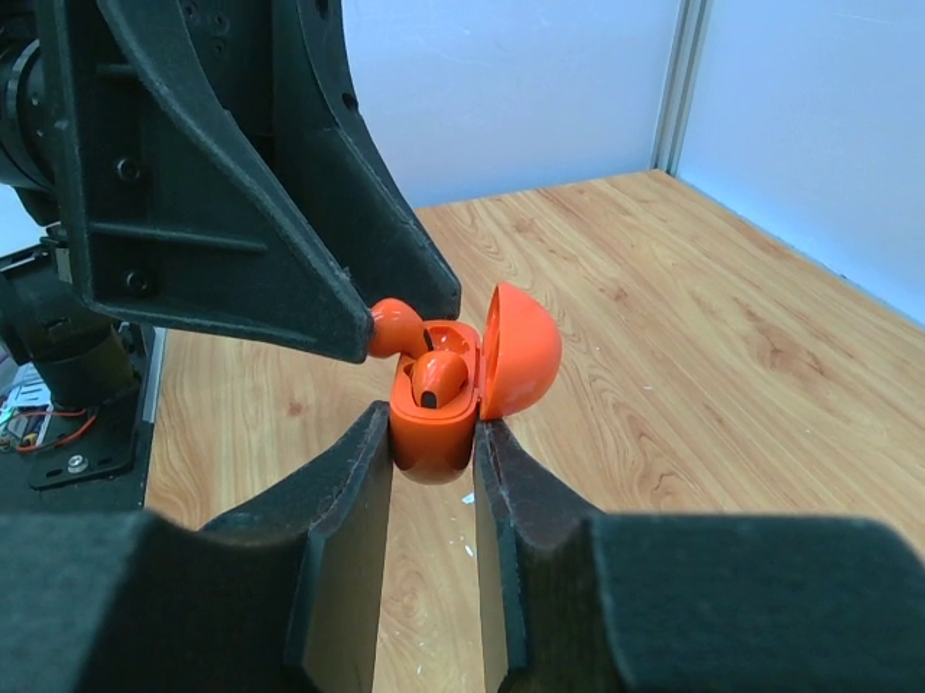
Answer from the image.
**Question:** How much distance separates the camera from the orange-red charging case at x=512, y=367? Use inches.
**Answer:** 4.7 inches

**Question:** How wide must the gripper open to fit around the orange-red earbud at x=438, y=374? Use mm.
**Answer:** 13 millimeters

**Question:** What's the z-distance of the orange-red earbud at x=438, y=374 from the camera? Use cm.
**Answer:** 12.7 centimeters

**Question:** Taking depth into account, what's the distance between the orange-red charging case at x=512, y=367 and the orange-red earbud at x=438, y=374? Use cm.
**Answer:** 1.8 centimeters

